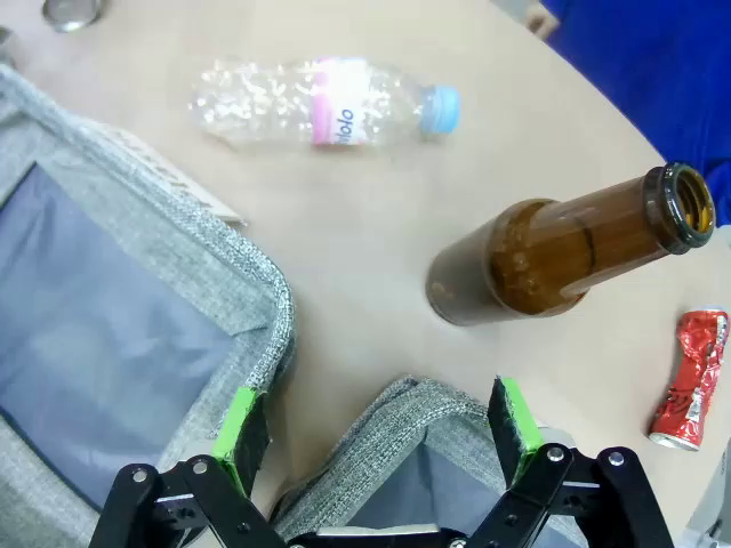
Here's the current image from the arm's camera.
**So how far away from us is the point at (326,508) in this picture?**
16.6 centimetres

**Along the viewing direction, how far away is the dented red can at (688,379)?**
27.0 centimetres

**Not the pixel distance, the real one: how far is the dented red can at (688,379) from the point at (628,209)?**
27.1 centimetres

